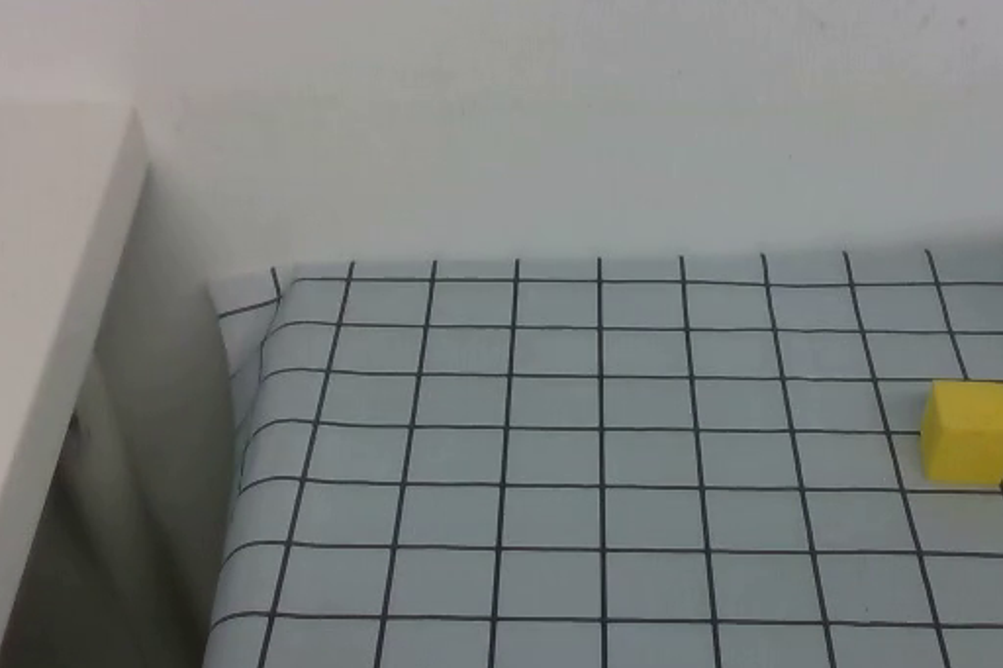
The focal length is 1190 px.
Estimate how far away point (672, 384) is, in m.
0.673
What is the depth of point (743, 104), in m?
0.688
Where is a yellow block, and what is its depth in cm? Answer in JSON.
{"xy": [970, 429], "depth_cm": 59.2}
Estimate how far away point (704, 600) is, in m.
0.563
